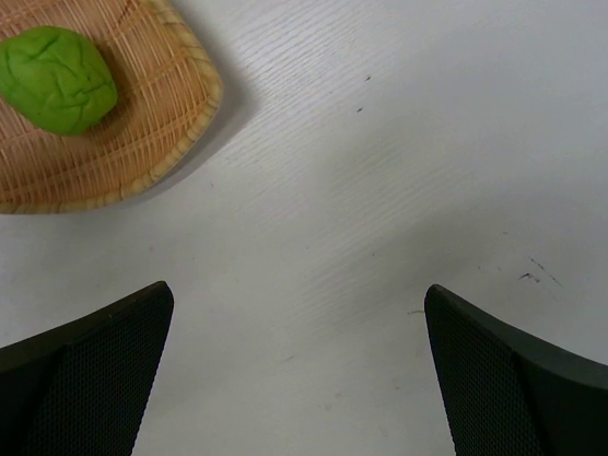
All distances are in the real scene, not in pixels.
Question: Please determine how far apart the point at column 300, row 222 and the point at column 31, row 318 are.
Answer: approx. 10.7 in

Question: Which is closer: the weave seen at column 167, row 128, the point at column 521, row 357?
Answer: the point at column 521, row 357

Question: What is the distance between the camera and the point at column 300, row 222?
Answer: approx. 13.1 in

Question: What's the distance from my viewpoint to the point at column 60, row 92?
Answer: approx. 10.8 in

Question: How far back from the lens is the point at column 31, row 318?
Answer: approx. 15.6 in

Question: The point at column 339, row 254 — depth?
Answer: approx. 13.1 in

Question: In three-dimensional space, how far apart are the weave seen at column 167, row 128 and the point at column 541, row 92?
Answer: approx. 10.3 in

